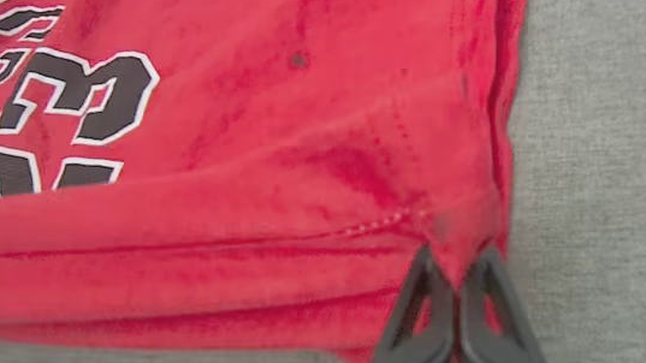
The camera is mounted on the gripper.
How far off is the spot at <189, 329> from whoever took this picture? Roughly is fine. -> 19 centimetres
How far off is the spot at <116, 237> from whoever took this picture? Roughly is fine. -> 19 centimetres
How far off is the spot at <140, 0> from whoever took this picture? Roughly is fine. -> 29 centimetres
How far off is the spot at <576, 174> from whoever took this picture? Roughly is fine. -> 16 centimetres
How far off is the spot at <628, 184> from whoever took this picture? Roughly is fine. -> 15 centimetres
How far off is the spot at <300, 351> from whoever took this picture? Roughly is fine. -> 17 centimetres
